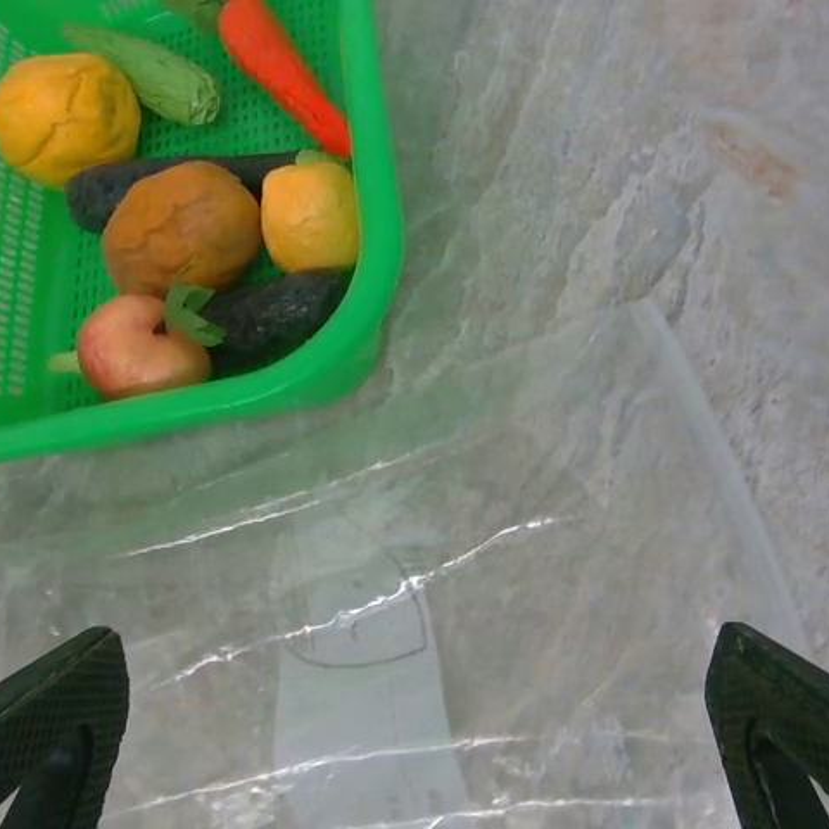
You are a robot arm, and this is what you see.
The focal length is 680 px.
If the image were rotated 180 degrees in its own plane, which side of the orange carrot would the red fruit seen at 130,346 be on, right or left?
right
Looking from the camera, on which side of the orange carrot would you find the yellow-orange ball, left or right?
left
Trimming the image upward from its lower edge, which of the red fruit seen at 130,346 or the yellow-orange ball is the first to be trimmed off?
the red fruit
If the photo is revealed on screen with a downward wipe, which of the red fruit seen at 130,346 or the orange carrot shows up first?
the orange carrot
Suppose a hand presses on the camera-view left side of the yellow-orange ball and shoves it sideways; will the yellow-orange ball go toward the gripper or away from the gripper?
toward the gripper
